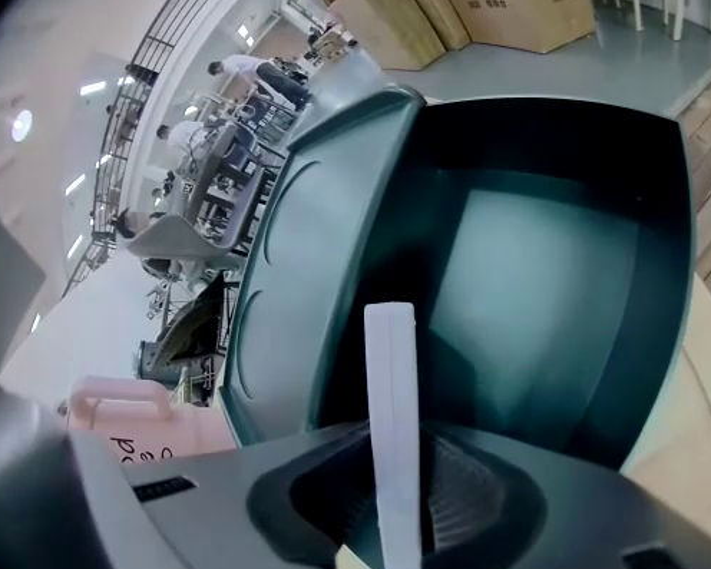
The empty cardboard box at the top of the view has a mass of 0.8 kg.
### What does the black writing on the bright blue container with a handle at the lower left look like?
The container with a handle at the lower left is pink, not bright blue, and only part of its black writing is in view.

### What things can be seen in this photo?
There is a dark green open bin, a pale narrow bar, a pink container with a handle, cardboard boxes, chairs, tables, a railing, ceiling lights and several people in the background.

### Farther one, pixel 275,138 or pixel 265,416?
pixel 275,138

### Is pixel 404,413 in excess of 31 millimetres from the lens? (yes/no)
yes

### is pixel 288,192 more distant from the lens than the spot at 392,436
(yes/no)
yes

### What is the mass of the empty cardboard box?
0.8 kg

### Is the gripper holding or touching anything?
A plain, pale, narrow bar sticks up from the middle of the gripper, but it isn't clear whether it is a held object or part of the gripper.

